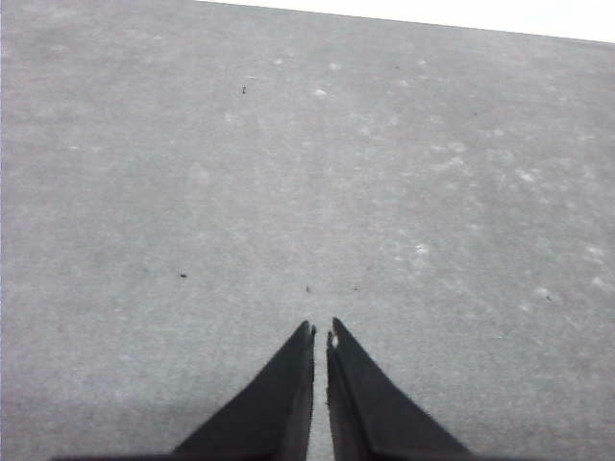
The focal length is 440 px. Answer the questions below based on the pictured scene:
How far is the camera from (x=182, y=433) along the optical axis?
0.192 metres

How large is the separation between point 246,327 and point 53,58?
0.402 metres

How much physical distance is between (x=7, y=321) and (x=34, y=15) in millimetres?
494

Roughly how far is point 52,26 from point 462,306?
0.566 m

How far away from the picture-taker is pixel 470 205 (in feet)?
1.111

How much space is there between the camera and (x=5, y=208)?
28.5cm

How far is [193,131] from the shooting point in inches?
14.92

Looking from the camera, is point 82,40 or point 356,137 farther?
point 82,40

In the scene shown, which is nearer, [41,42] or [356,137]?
[356,137]

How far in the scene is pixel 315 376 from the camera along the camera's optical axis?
112 mm

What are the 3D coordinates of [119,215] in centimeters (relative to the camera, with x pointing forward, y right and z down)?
(29.1, -13.3, -0.9)

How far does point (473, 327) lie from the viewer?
25.1cm

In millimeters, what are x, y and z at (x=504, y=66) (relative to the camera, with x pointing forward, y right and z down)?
(570, 239, -212)

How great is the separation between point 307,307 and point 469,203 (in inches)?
6.59

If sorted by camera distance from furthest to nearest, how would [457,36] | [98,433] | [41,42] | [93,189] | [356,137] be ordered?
[457,36] → [41,42] → [356,137] → [93,189] → [98,433]

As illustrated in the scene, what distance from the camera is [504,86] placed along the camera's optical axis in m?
0.521

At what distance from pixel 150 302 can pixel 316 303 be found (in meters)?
0.092

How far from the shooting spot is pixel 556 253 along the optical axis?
307 millimetres

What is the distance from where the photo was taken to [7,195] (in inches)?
11.61

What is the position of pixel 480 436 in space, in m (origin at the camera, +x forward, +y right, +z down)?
(0.205, 0.075, 0.096)

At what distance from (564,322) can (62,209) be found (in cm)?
32.4

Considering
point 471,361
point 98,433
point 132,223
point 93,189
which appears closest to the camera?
point 98,433

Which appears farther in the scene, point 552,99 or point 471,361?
point 552,99
